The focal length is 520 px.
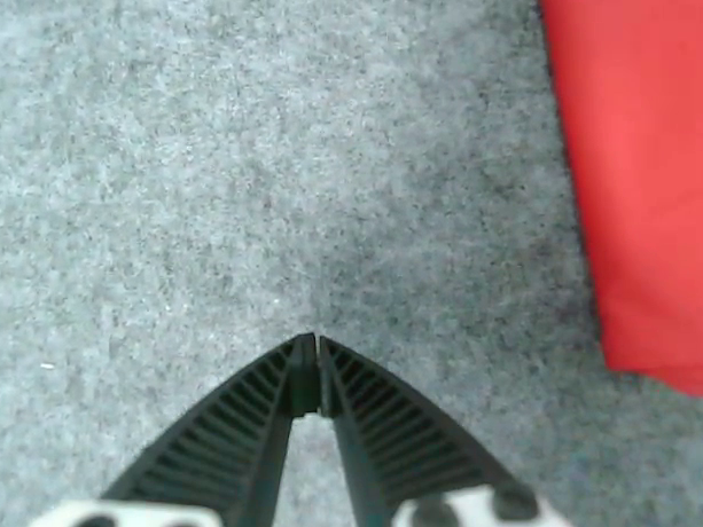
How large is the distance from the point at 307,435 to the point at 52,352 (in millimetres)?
82

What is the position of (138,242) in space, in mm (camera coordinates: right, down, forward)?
(-65, -6, 157)

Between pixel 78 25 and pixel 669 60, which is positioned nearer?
pixel 669 60

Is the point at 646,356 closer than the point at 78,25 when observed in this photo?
Yes

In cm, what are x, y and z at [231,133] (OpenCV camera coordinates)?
(-3.7, -3.9, 15.7)

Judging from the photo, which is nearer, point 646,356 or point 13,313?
point 646,356

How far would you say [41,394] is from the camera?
15.6cm

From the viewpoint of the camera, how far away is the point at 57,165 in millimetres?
160

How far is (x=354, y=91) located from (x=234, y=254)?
0.06m

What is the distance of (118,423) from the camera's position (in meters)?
0.15

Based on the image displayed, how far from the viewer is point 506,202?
0.15m

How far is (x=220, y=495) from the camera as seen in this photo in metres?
0.08

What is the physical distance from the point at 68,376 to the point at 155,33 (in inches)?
4.26

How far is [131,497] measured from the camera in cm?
7.8

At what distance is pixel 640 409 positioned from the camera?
5.71 inches

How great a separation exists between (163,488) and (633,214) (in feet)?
0.42

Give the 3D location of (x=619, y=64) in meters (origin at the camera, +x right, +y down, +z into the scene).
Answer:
(0.071, -0.053, 0.139)

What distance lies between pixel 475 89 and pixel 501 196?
32mm

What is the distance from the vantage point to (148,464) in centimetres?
8.3

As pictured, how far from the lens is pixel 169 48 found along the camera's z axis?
159 mm
